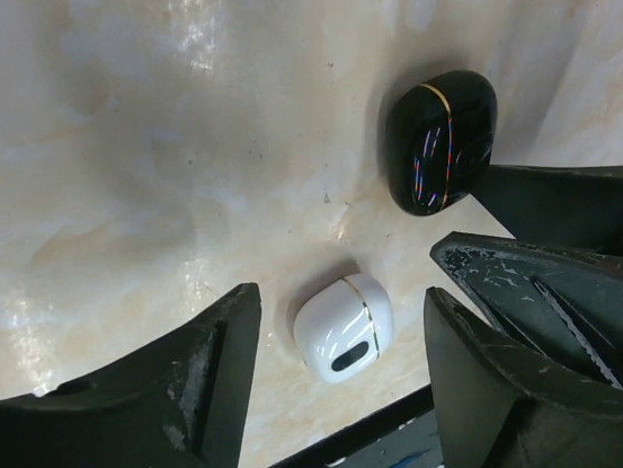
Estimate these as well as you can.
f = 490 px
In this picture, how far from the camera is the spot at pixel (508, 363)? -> 8.6 cm.
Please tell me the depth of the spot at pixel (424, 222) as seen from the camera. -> 22.5 cm.
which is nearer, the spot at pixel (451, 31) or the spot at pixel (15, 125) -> The spot at pixel (15, 125).
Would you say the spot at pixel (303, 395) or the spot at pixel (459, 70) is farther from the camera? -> The spot at pixel (303, 395).
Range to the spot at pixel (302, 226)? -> 18.2 cm.
